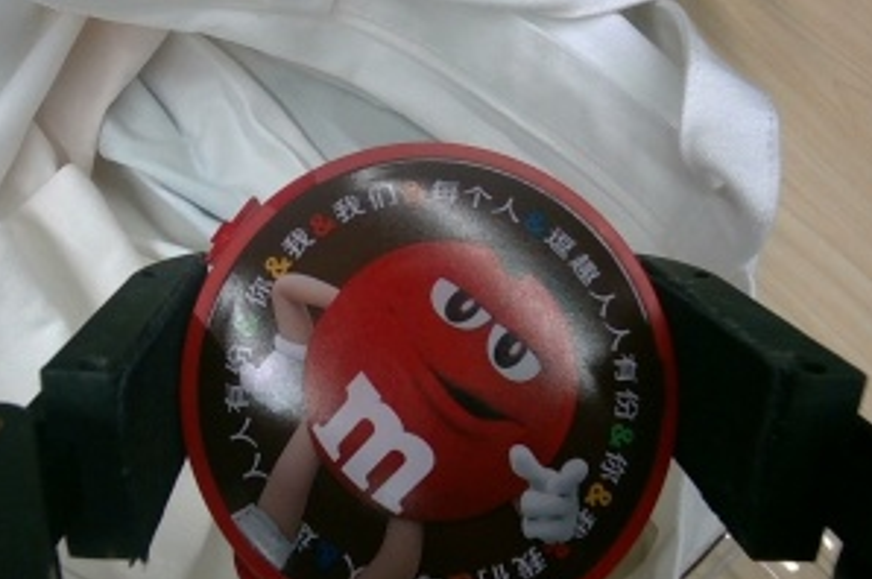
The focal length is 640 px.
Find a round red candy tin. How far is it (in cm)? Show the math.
Location: (428, 384)
Endpoints: (185, 377), (671, 370)
Apparent span = √((671 − 185)² + (377 − 370)²) = 486 px
True span ≈ 5.9 cm
Depth = focal length × true span / apparent span = 640 × 5.9 / 486 = 7.8 cm
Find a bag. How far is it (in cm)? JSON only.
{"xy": [77, 71], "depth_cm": 25.0}
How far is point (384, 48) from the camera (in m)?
0.243
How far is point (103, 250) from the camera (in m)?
0.241
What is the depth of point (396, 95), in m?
0.252
